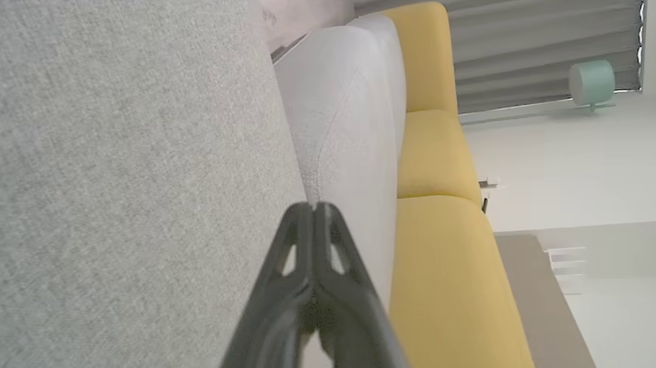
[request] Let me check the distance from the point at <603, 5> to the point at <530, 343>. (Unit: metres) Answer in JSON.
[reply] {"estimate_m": 2.88}
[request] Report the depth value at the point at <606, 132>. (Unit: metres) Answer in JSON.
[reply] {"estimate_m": 2.80}
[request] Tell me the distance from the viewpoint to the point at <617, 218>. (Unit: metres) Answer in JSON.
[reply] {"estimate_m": 1.91}
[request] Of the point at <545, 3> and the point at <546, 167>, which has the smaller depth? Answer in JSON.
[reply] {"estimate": "point at <546, 167>"}
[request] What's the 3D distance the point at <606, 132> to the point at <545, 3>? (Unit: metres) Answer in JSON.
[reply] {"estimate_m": 1.11}
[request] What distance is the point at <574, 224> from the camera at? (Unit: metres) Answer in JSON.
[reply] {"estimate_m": 1.93}
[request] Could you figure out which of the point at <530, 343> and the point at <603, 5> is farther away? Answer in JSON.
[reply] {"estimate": "point at <603, 5>"}
